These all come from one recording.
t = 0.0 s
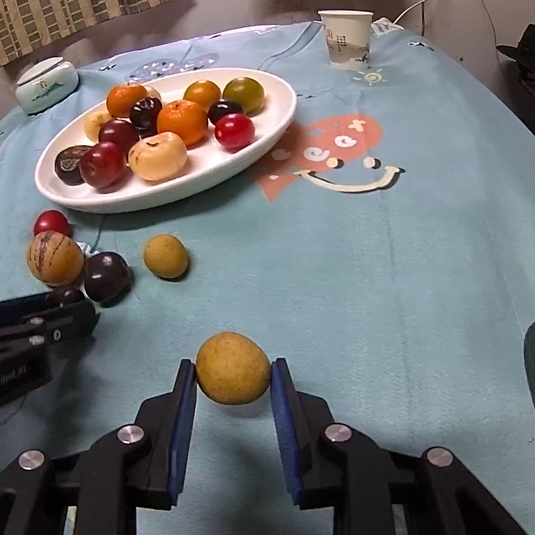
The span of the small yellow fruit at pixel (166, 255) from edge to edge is 25 millimetres.
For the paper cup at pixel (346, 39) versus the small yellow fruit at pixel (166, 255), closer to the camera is the small yellow fruit.
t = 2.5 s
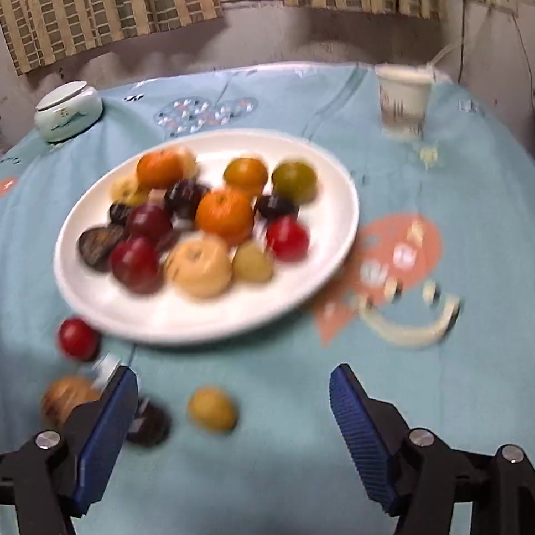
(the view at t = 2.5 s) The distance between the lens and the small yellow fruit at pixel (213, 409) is 175 millimetres.
